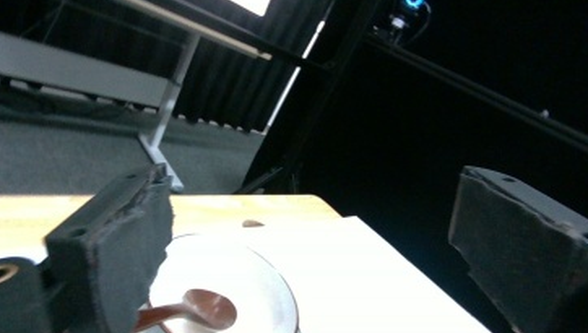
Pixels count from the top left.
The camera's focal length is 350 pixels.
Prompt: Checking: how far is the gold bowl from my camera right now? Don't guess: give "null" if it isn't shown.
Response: null

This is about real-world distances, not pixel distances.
Prompt: Say how far point [434, 262] is from point [73, 254].
Response: 1325mm.

Prompt: At which pixel can you see a bowl, and how far away, in millimeters? Don't guess: give "null" if it isn't shown.
Response: [276, 294], 276mm

